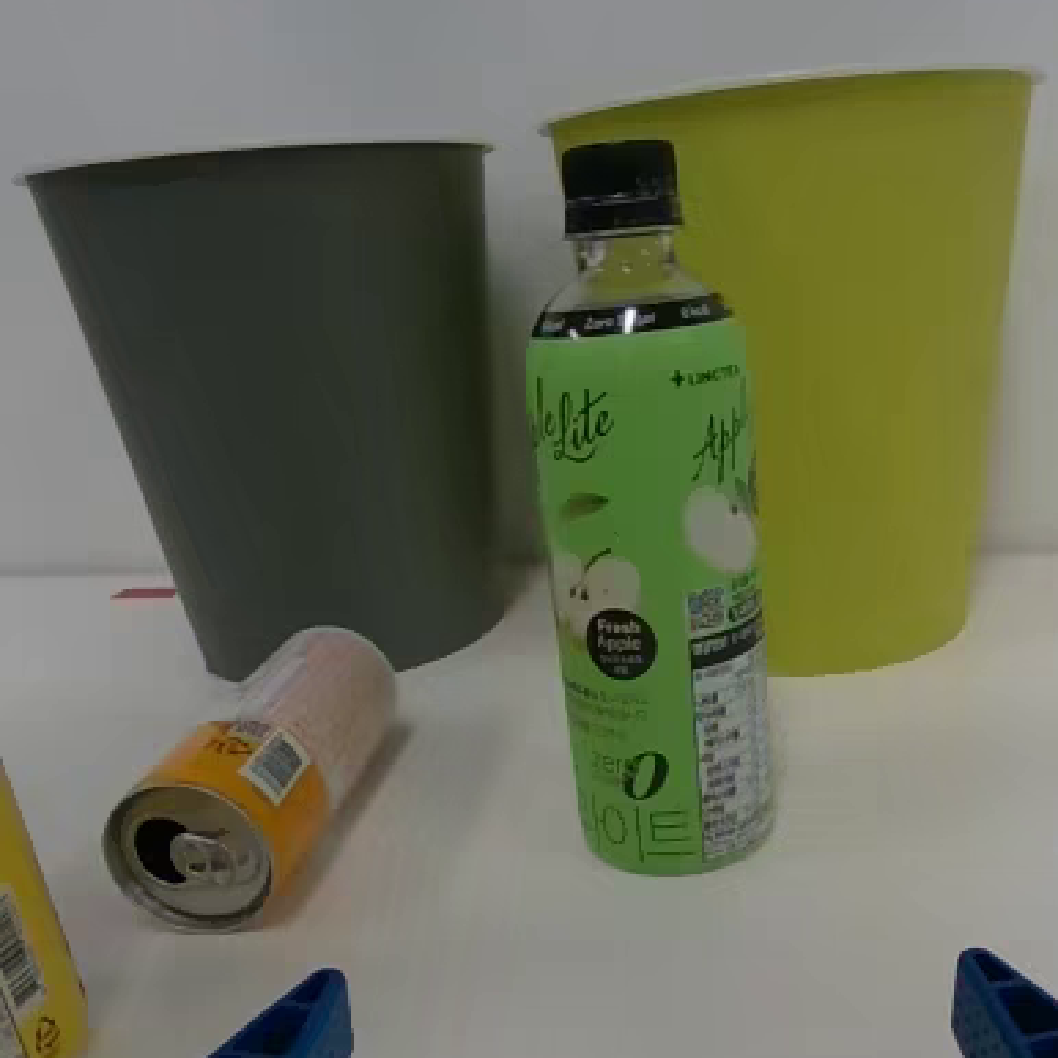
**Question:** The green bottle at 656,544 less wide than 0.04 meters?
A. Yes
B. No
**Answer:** B

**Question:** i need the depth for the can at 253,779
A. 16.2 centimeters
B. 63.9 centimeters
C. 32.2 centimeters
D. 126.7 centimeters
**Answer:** C

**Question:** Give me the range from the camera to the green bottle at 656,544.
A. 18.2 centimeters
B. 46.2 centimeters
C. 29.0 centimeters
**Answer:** C

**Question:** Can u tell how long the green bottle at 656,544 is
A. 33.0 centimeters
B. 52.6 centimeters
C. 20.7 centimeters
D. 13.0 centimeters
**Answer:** C

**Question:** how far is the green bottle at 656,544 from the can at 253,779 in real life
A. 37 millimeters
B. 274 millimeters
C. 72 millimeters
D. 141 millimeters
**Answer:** D

